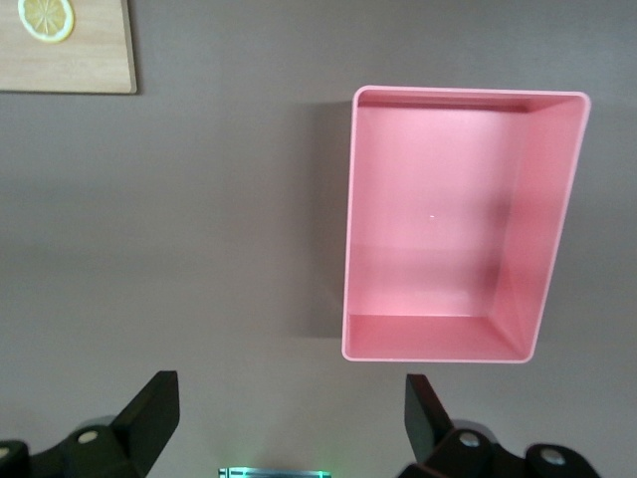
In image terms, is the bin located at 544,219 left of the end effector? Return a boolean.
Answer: False
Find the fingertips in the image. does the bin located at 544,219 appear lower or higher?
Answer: Higher
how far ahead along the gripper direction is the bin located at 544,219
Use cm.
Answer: 29.4 cm
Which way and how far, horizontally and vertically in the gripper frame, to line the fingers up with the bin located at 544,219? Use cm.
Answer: Right by 27.9 cm, up by 5.1 cm
